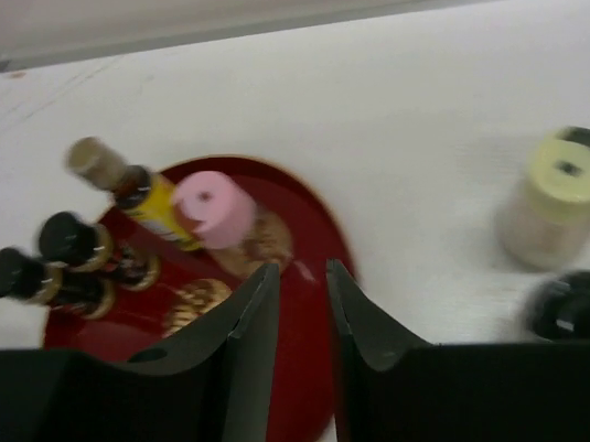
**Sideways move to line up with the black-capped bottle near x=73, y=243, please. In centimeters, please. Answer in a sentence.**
To line the gripper up with the black-capped bottle near x=73, y=243, it needs to move 17.5 cm left.

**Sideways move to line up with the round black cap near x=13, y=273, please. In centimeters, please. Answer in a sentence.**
To line the gripper up with the round black cap near x=13, y=273, it needs to move 22.2 cm left.

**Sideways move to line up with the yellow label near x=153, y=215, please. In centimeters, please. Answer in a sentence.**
To line the gripper up with the yellow label near x=153, y=215, it needs to move 11.8 cm left.

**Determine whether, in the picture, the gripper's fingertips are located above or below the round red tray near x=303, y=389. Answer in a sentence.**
The gripper's fingertips appear above the round red tray near x=303, y=389 in the picture.

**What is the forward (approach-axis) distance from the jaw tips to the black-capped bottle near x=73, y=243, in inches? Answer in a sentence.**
The axial distance from the jaws to the black-capped bottle near x=73, y=243 is 4.3 in.

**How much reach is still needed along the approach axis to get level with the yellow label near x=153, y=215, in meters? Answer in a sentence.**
Moving straight along its axis, the tool tip reaches the level of the yellow label near x=153, y=215 after 0.132 m.

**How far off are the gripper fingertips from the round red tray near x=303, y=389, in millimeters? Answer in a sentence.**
The Euclidean distance from the gripper fingertips to the round red tray near x=303, y=389 is 215 mm.

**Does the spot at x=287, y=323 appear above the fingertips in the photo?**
No.

